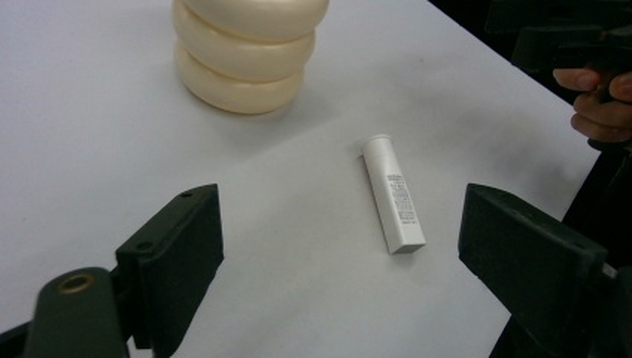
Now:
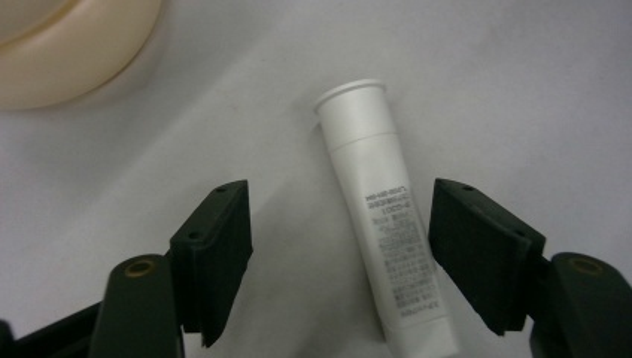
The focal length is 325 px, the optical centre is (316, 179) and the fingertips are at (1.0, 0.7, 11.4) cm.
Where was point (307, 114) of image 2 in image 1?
[352, 152]
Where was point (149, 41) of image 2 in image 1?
[282, 105]
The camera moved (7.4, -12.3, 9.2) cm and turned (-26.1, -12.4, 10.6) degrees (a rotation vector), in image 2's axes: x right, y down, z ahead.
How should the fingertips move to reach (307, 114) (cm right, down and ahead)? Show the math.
Same point in image 1: (352, 152)
Lens distortion: small
Corrected for the turn = (352, 152) rotated by (26.1, 12.4, -10.6) degrees = (417, -37)
Disparity in y = -37 − 114 = -151 px
Pixels from centre = -37 − 179 = -216 px
Depth = (focal length × move down − pixels from centre × move ahead) / disparity = (325 × (-12.3) − (-216) × 9.2) / (-151) = (-3997.5 − (-1987.2)) / (-151) = -2010.3 / (-151) = 13.3 cm
Right of the camera = (x − centre x) × depth / focal length = (307 − 316) × 13.3 / 325 = -0.4 cm
Down from the camera = (y − centre y) × depth / focal length = (114 − 179) × 13.3 / 325 = -2.7 cm
Offset = (right, down, depth) − fingertips = (-0.4, -2.7, 13.3) − (1.0, 0.7, 11.4) = (-1.4, -3.4, 1.9) cm
Between the fingers? no
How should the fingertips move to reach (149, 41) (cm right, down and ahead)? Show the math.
Same point in image 1: (282, 105)
Lens distortion: small
Corrected for the turn = (282, 105) rotated by (26.1, 12.4, -10.6) degrees = (321, -79)
Disparity in x = 321 − 149 = 172 px
Pixels from centre = 321 − 316 = 5 px
Depth = (focal length × move right − pixels from centre × move ahead) / disparity = (325 × 7.4 − 5 × 9.2) / 172 = (2405 − 46) / 172 = 2359 / 172 = 13.7 cm
Right of the camera = (x − centre x) × depth / focal length = (149 − 316) × 13.7 / 325 = -7.0 cm
Down from the camera = (y − centre y) × depth / focal length = (41 − 179) × 13.7 / 325 = -5.8 cm
Offset = (right, down, depth) − fingertips = (-7.0, -5.8, 13.7) − (1.0, 0.7, 11.4) = (-8.0, -6.5, 2.3) cm
Between the fingers? no
